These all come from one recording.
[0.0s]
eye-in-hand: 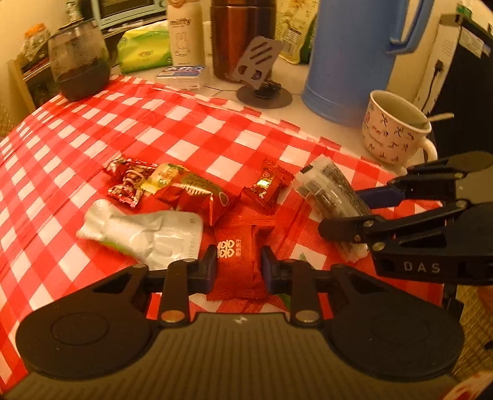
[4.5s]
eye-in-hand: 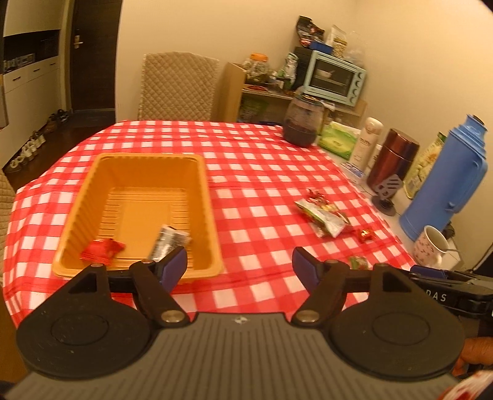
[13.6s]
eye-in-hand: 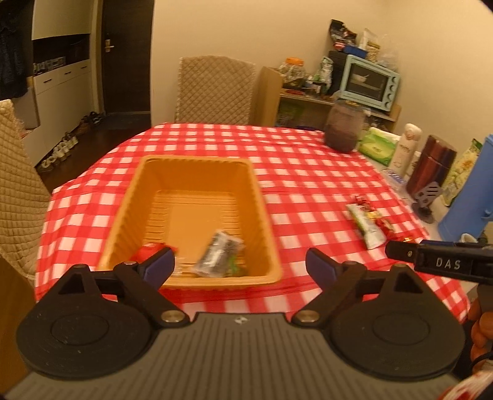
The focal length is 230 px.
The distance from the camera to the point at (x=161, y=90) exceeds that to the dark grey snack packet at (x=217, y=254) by 1061 millimetres.
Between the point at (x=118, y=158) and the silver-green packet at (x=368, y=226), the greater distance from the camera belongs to the point at (x=118, y=158).
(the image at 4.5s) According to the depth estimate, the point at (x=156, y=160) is 425 millimetres from the camera.
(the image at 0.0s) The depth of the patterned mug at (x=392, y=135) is 209 millimetres.
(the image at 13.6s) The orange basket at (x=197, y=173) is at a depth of 443 millimetres.
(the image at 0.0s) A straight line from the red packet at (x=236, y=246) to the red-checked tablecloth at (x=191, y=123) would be 195 millimetres long.
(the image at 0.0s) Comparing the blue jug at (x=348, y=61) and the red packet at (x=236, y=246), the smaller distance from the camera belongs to the red packet.
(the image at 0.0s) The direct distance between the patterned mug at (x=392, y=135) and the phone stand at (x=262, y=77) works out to 183 millimetres.
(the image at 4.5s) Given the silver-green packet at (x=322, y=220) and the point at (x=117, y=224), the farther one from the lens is the silver-green packet at (x=322, y=220).
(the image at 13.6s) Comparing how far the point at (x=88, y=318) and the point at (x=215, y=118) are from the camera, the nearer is the point at (x=88, y=318).
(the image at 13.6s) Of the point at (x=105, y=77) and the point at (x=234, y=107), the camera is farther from the point at (x=105, y=77).
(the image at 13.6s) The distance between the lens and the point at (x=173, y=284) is 226 millimetres.
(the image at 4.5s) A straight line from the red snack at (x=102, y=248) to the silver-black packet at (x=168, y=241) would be 100 millimetres long.
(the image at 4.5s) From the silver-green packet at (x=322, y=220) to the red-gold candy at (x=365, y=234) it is 110 millimetres.
